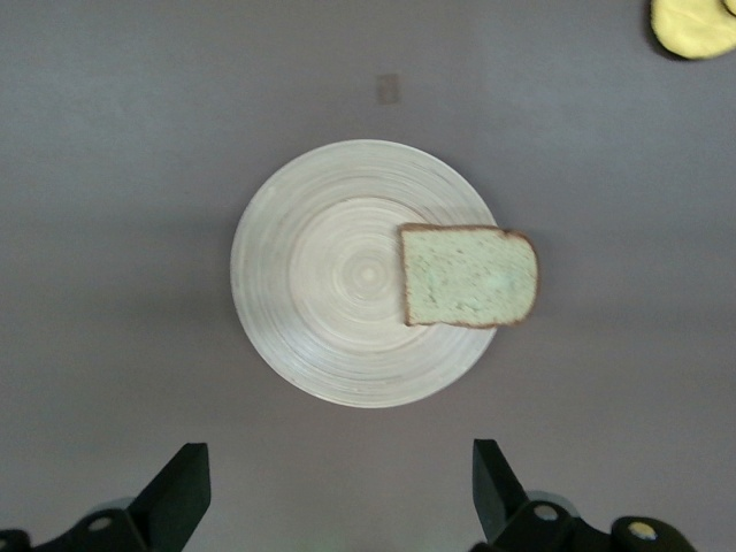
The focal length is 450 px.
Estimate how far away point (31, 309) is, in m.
0.547
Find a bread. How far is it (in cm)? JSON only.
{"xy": [472, 276], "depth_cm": 46.8}
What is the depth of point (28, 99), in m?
0.481
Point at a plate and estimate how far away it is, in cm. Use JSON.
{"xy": [315, 263], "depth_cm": 51.2}
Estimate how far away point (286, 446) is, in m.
0.590
